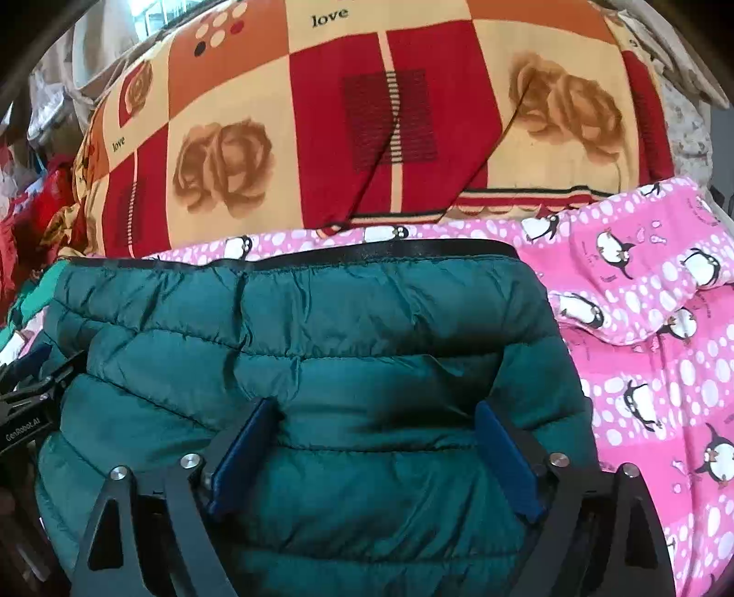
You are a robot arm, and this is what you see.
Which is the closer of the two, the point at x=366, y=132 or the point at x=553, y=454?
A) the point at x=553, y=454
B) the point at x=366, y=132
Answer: A
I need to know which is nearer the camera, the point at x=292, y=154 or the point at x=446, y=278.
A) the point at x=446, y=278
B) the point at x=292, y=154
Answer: A
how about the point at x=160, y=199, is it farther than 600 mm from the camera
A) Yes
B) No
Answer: B
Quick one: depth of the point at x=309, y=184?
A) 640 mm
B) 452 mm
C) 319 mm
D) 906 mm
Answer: C
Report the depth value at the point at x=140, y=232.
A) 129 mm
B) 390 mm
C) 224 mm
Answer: B
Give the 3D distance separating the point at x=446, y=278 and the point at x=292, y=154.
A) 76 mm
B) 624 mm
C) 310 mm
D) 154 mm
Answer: C
